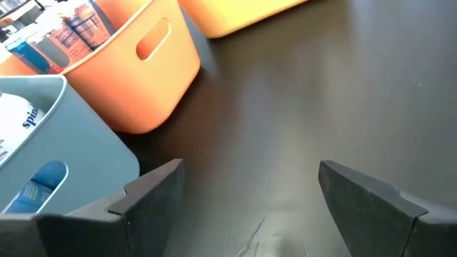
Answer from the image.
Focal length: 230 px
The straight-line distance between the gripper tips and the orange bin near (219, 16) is 0.309 metres.
